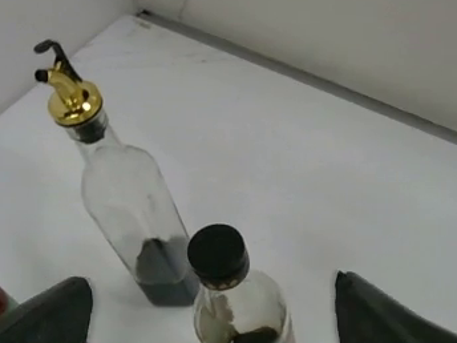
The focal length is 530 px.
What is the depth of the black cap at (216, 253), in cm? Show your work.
Real size ≈ 3.5 cm
Edge pixels: (208, 226), (228, 287)
Size in the image = √((228 - 208)² + (287 - 226)²) = 64 px
Depth = focal length · real size / size in the image = 530 · 3.5 / 64 = 29.0 cm
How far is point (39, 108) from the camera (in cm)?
74.9
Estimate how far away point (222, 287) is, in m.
0.28
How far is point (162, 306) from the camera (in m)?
0.54
